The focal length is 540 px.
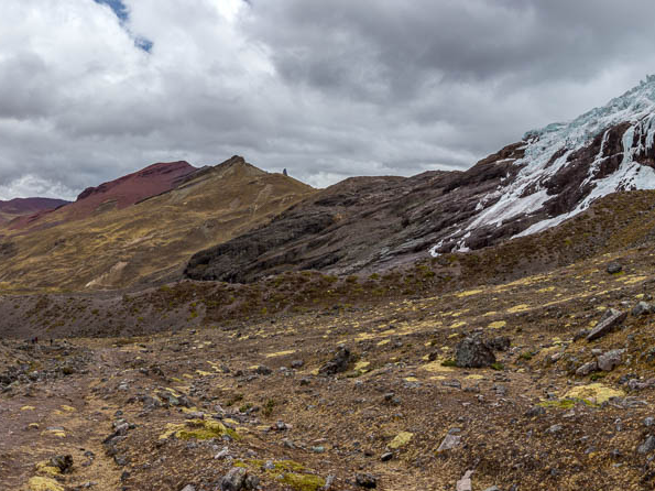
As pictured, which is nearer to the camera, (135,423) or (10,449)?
(10,449)

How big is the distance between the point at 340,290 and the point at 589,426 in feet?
194

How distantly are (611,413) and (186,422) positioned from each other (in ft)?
43.4

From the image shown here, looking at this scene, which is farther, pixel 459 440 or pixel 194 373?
pixel 194 373

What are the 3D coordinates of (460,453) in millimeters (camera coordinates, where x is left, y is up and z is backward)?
(-3477, -5375, -14271)

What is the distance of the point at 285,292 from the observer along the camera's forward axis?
75867 millimetres

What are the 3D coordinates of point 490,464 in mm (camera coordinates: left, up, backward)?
(-3931, -5238, -13201)

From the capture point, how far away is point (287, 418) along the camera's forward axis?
21675 millimetres

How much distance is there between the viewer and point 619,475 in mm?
10888

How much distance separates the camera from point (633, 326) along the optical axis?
20.2 meters

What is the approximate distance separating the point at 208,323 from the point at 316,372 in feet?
158

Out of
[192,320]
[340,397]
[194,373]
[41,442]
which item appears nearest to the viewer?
[41,442]

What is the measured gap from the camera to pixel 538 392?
17.2 m

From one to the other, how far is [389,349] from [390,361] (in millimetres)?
2632

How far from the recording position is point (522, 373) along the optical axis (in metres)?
20.2

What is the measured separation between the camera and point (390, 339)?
33.2 metres

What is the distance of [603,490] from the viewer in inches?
422

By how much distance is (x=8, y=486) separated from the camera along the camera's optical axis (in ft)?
45.8

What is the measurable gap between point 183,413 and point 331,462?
8.45 metres

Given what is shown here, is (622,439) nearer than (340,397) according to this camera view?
Yes

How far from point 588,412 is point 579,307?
14.5 meters

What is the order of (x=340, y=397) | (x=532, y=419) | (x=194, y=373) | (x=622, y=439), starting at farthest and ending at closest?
(x=194, y=373), (x=340, y=397), (x=532, y=419), (x=622, y=439)

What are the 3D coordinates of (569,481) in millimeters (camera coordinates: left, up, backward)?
(-5040, -4889, -11384)
